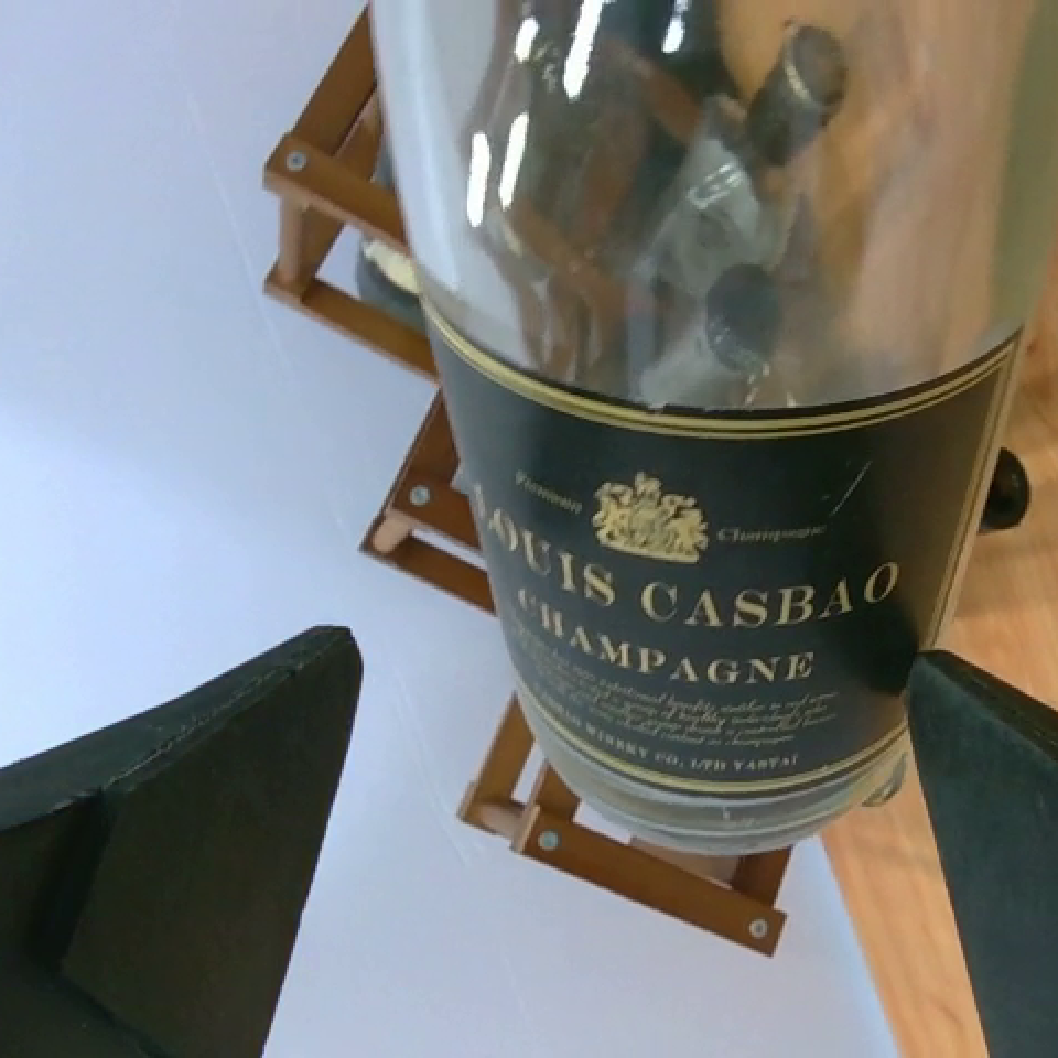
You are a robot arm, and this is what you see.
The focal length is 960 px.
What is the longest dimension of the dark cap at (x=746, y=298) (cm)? 1.1cm
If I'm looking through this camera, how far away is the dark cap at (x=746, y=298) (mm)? 98mm
